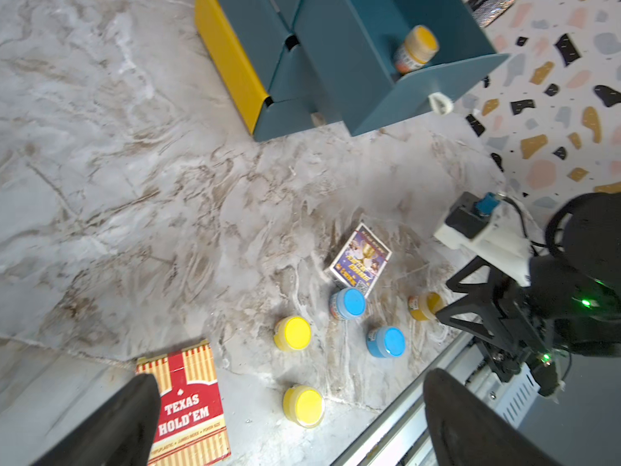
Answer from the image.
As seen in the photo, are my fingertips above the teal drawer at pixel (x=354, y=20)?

Nope.

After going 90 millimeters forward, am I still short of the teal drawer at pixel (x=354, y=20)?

Yep

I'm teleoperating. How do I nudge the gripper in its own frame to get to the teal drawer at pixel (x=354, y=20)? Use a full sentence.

Go 4.8 centimeters to the right, 12.2 centimeters up and 19.0 centimeters forward.

